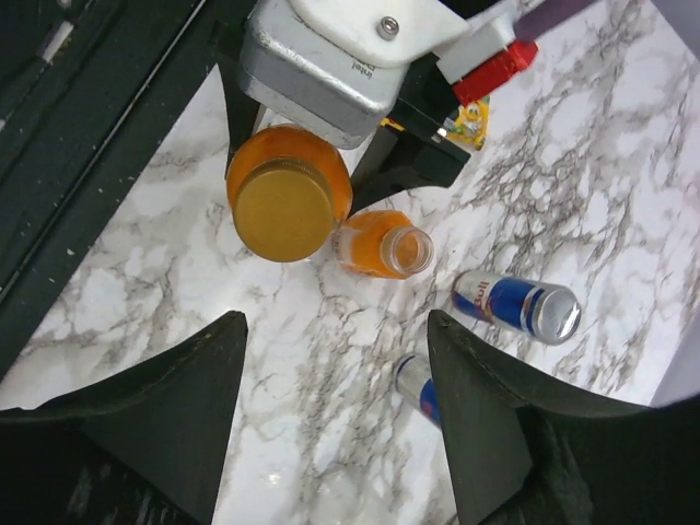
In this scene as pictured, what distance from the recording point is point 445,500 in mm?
508

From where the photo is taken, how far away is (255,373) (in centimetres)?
41.9

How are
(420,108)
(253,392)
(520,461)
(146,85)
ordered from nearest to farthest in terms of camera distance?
1. (520,461)
2. (420,108)
3. (146,85)
4. (253,392)

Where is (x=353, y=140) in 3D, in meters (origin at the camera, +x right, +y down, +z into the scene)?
(0.000, -0.036, 0.125)

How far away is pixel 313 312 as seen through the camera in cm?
43.3

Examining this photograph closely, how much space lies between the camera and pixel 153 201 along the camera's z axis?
0.376 metres

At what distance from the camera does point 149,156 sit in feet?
1.235

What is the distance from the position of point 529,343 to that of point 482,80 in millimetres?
482

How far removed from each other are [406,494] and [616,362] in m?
0.337

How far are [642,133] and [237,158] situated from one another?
0.570 meters

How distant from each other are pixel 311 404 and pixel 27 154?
0.335m

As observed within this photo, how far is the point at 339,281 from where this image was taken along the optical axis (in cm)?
43.9

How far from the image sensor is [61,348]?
0.363 metres

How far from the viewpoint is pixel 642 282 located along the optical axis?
1.905 ft

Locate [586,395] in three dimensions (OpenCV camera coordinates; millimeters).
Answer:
(42, 24, 77)

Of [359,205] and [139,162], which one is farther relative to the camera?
[139,162]

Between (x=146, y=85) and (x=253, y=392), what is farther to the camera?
(x=253, y=392)

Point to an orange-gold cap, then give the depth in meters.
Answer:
(282, 210), 0.166 meters
